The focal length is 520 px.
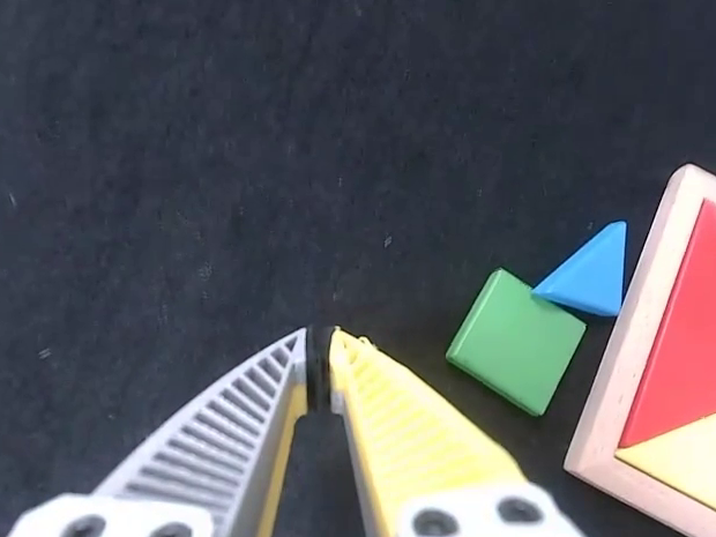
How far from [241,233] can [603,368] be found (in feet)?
0.43

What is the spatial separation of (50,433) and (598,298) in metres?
0.18

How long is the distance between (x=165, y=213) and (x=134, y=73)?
53 mm

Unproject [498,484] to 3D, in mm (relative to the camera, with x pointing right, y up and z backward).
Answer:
(22, -34, -85)

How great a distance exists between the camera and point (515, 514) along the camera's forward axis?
0.254ft

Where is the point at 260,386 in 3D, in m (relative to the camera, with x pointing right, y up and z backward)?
(-0.021, -0.025, -0.112)

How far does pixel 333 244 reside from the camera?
0.592 ft

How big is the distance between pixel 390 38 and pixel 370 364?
5.39 inches

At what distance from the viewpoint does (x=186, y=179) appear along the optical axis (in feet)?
0.58

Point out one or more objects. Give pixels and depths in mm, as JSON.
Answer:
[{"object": "green square", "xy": [517, 341], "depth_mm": 172}, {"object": "blue triangle", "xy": [590, 274], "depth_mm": 184}]

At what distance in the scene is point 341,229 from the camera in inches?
7.17

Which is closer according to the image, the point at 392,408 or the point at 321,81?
the point at 392,408

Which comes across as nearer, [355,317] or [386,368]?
[386,368]

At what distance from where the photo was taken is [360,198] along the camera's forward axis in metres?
0.19

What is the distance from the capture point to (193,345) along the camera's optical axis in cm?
16.7

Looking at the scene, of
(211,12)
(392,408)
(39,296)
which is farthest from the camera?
(211,12)

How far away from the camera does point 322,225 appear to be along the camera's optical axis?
0.18m

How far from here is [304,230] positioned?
0.591 feet
